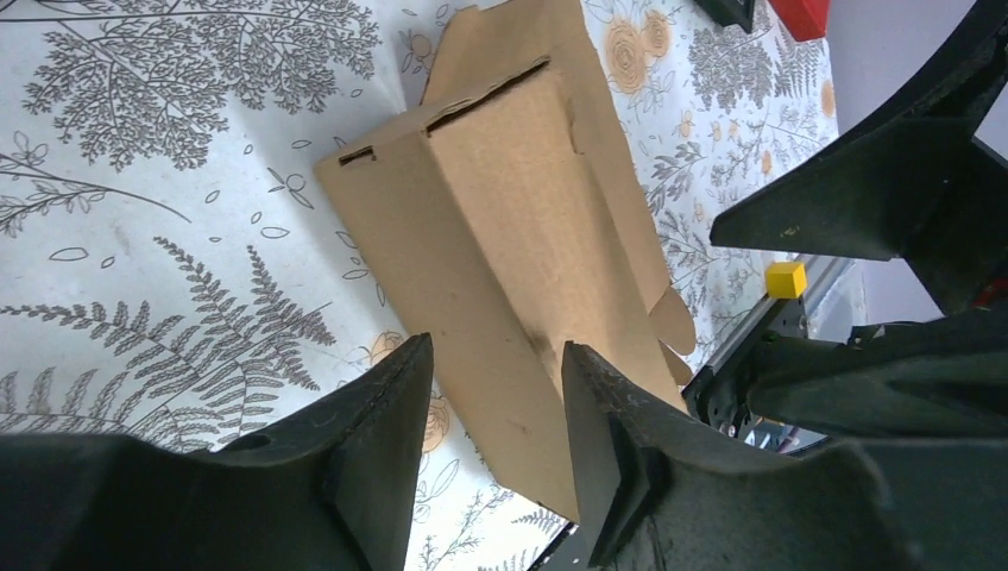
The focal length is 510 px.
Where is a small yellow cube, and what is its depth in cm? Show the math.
Pixel: (786, 273)
Edge pixels: (767, 280), (806, 280)
Span in the image = 806 - 767 = 39 px
True span ≈ 3.4 cm
Distance from the camera = focal length · true span / span in the image = 510 · 3.4 / 39 = 44.5 cm
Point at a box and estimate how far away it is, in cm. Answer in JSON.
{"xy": [484, 193], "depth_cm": 13.7}
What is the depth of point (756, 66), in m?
0.442
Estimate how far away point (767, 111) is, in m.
0.460
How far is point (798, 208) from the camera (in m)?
0.201
